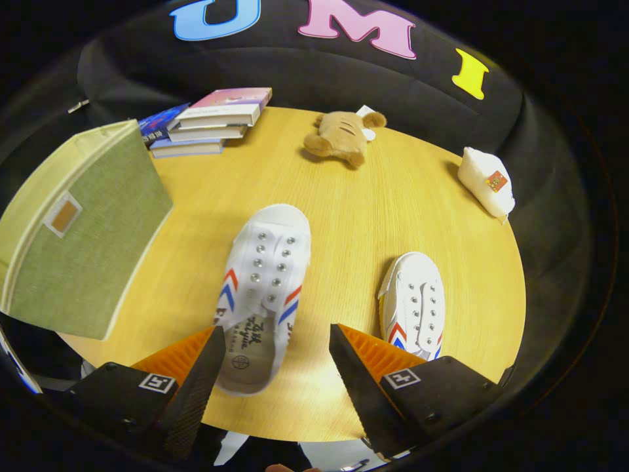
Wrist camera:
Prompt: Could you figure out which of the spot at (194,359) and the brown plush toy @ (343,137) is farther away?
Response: The brown plush toy @ (343,137)

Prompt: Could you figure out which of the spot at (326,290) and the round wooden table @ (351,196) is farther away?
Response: The round wooden table @ (351,196)

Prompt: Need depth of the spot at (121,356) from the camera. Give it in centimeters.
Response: About 13.2 cm

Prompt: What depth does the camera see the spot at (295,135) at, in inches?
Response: About 17.8 in

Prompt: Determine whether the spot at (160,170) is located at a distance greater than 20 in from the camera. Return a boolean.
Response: False

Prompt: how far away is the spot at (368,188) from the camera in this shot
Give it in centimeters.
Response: About 36.3 cm

